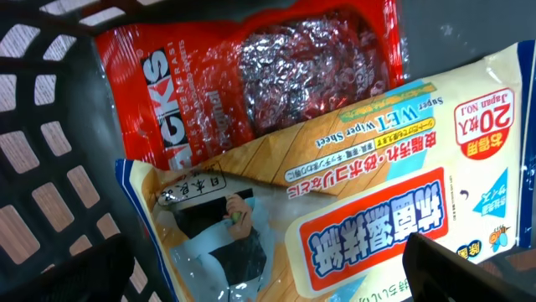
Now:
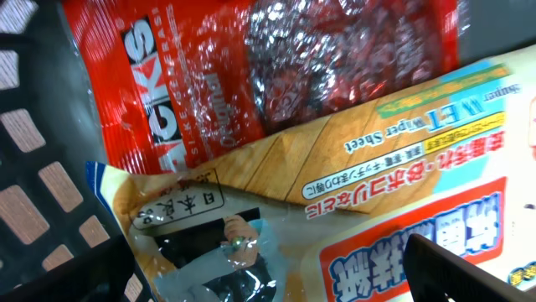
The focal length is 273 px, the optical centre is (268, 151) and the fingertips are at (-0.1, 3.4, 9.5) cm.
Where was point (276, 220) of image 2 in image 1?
[265, 198]
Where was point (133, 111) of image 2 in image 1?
[148, 121]
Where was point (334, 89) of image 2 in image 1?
[309, 102]
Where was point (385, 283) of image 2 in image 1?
[355, 257]
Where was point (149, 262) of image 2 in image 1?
[167, 234]
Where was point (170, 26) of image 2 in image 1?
[181, 55]
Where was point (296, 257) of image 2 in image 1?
[280, 230]
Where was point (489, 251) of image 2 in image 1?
[437, 230]
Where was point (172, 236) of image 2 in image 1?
[186, 211]
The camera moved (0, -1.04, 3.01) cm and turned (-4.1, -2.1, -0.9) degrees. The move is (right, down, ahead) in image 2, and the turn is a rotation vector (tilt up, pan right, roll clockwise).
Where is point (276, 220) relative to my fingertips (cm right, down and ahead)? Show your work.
Match in image 1: (265, 198)
Lens distortion: small
With the camera's turn undone = (265, 198) rotated by (4.1, 2.1, 0.9) degrees = (274, 178)
Disparity in y = 178 - 220 = -42 px
Pixels from centre = 178 - 151 = 27 px
Depth = (focal length · move down - pixels from centre · move ahead) / disparity = (273 · (-1.04) - 27 · 3.01) / (-42) = (-283.92 - 81.27) / (-42) = -365.19 / (-42) = 8.7 cm
Right of the camera = (x - centre x) · depth / focal length = (276 - 268) · 8.7 / 273 = 0.3 cm
Down from the camera = (y - centre y) · depth / focal length = (220 - 151) · 8.7 / 273 = 2.2 cm
Offset = (right, down, depth) - fingertips = (0.3, 2.2, 8.7) - (-0.1, 3.4, 9.5) = (0.4, -1.2, -0.8) cm
Would closing now pinch that exact spot? maybe
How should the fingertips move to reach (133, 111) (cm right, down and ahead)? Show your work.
Match in image 1: (148, 121)
Lens distortion: small
With the camera's turn undone = (148, 121) rotated by (4.1, 2.1, 0.9) degrees = (159, 100)
Disparity in x = 159 - 133 = 26 px
Pixels from centre = 159 - 268 = -109 px
Depth = (focal length · move right - pixels from centre · move ahead) / disparity = (273 · 0 - (-109) · 3.01) / 26 = (0 - (-328.09)) / 26 = 328.09 / 26 = 12.6 cm
Right of the camera = (x - centre x) · depth / focal length = (133 - 268) · 12.6 / 273 = -6.2 cm
Down from the camera = (y - centre y) · depth / focal length = (111 - 151) · 12.6 / 273 = -1.8 cm
Offset = (right, down, depth) - fingertips = (-6.2, -1.8, 12.6) - (-0.1, 3.4, 9.5) = (-6.1, -5.2, 3.1) cm
Would closing now pinch that exact spot? no
